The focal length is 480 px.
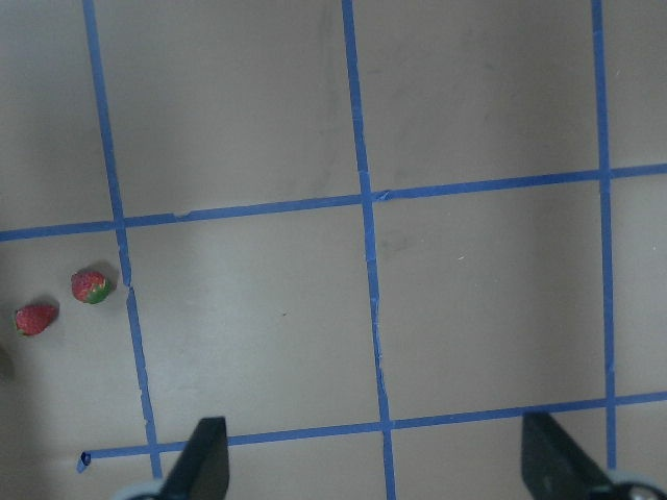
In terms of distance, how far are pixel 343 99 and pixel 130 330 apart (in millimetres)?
312

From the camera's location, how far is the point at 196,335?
491 millimetres

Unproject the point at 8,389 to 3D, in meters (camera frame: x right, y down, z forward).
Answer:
(-0.337, 0.143, 0.497)

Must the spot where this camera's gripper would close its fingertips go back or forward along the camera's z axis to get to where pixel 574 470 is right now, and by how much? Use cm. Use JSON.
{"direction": "back", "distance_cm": 4.8}

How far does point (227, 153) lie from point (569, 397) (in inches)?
17.02

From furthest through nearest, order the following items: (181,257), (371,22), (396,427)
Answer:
1. (396,427)
2. (181,257)
3. (371,22)

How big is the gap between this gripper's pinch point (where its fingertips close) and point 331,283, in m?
0.327

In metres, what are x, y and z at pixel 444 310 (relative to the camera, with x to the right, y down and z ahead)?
(0.111, 0.061, 0.493)

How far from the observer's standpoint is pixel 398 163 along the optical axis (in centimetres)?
46.9

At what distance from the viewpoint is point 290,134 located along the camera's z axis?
46.3cm

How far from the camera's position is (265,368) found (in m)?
0.499

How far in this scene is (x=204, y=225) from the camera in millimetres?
474

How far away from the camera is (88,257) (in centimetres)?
47.6

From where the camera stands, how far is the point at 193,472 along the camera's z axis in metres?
0.114

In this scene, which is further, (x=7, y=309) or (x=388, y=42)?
(x=7, y=309)

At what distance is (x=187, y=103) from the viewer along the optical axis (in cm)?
45.5

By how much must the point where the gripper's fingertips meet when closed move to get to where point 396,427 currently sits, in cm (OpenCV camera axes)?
(5.3, 12.9, 35.2)

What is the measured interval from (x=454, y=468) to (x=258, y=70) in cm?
45.6

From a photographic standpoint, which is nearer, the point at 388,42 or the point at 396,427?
the point at 388,42

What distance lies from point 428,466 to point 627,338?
24.8 cm

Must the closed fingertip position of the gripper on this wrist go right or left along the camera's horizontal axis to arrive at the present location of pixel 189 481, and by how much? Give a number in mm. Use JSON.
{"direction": "left", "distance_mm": 46}

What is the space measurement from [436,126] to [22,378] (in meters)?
0.489

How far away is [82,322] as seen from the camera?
1.597ft

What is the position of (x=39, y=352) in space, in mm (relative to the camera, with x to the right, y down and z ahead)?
(-301, 103, 491)

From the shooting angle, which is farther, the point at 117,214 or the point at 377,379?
the point at 377,379

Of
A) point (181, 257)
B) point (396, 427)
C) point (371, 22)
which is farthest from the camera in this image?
point (396, 427)

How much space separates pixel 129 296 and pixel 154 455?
0.174 m
